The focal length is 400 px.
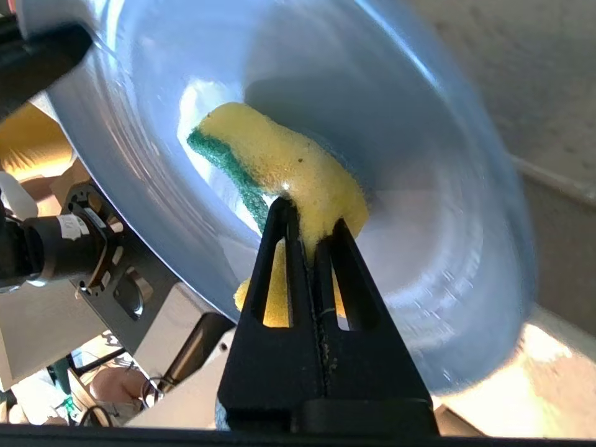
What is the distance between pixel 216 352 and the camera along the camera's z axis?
0.450 meters

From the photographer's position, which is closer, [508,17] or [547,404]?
[547,404]

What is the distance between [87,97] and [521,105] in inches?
14.79

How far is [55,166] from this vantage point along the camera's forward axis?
1934 millimetres

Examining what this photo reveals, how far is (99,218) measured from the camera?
1.682ft

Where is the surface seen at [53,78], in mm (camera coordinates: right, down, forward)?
(-98, -58, 153)

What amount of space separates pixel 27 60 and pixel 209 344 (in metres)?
0.384

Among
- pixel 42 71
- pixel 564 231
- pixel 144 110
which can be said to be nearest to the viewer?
pixel 42 71

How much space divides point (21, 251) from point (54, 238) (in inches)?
1.46

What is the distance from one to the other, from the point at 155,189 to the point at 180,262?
1.93 inches

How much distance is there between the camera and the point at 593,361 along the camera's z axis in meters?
0.234

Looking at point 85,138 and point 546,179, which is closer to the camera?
point 85,138

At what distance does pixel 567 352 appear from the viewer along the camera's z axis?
240mm

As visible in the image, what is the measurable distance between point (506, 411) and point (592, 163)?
0.787 ft

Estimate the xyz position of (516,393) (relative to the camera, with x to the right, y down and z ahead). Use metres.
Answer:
(0.139, 0.108, 0.265)

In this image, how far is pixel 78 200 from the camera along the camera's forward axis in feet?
1.695

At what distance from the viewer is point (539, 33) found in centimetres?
36.4

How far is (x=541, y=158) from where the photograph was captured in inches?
15.61

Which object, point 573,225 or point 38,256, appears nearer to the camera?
point 573,225

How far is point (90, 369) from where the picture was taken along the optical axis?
6.223 feet

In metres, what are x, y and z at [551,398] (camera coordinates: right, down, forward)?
(0.153, 0.106, 0.254)

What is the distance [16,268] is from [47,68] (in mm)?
369

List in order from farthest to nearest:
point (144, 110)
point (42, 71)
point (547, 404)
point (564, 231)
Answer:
point (564, 231)
point (547, 404)
point (144, 110)
point (42, 71)
